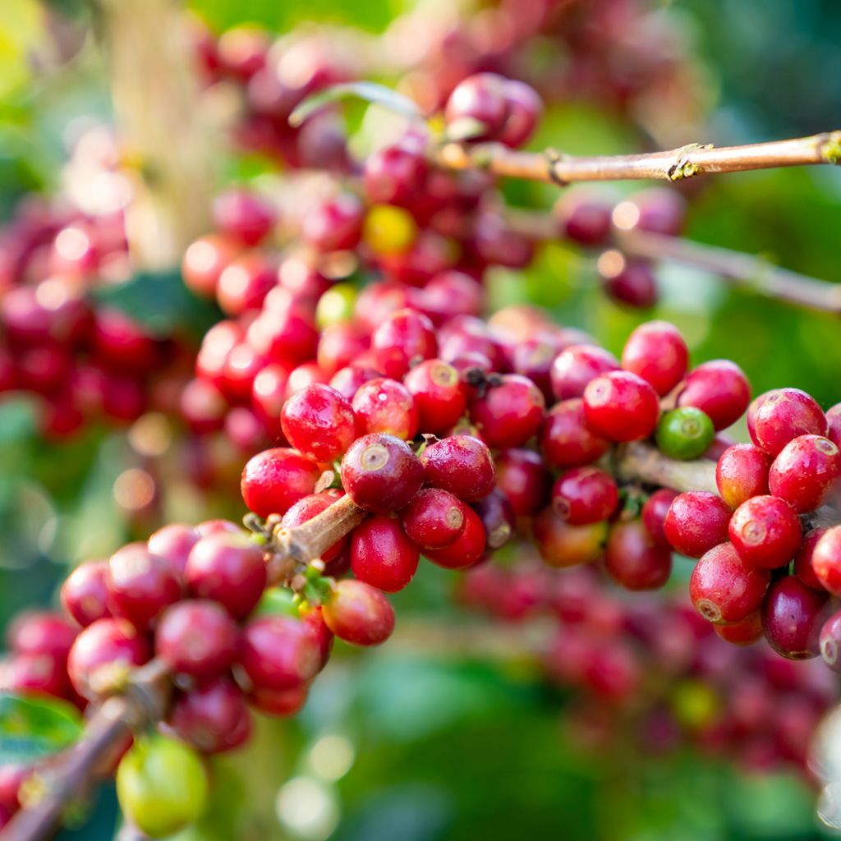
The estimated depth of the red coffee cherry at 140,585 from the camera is 23.8 centimetres.
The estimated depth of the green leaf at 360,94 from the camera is 31.0 centimetres.
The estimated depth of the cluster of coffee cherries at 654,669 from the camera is 44.9 centimetres.
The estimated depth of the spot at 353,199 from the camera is 34.4 centimetres.
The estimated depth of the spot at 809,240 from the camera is 50.9 centimetres.
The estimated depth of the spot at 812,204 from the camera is 49.5 centimetres.
